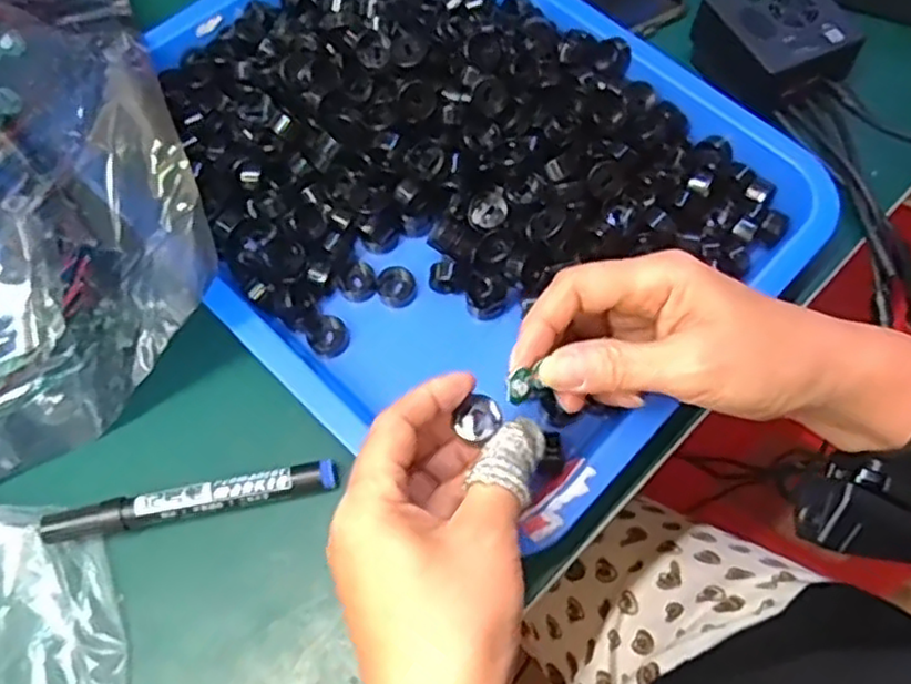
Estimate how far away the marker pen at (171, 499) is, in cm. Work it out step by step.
Edge pixels: (38, 530), (337, 475)
Real size across the line of sight ≈ 14.6 cm
Apparent size = √((337 − 38)² + (530 − 475)²) = 304 px
Focal length ≈ 760 px
Distance from the camera = focal length × real size ÷ apparent size = 760 × 14.6 ÷ 304 = 36.5 cm
